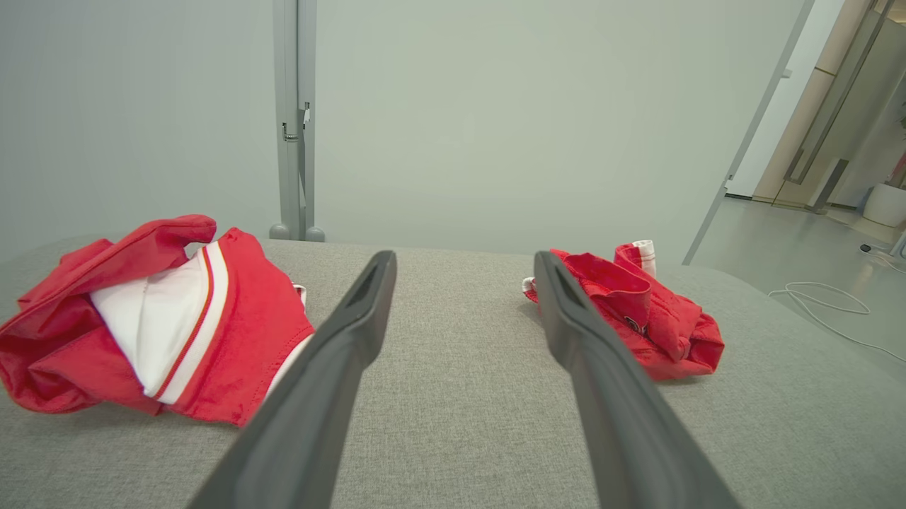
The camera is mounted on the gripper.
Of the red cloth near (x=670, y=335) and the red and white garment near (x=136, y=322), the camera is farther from the red cloth.
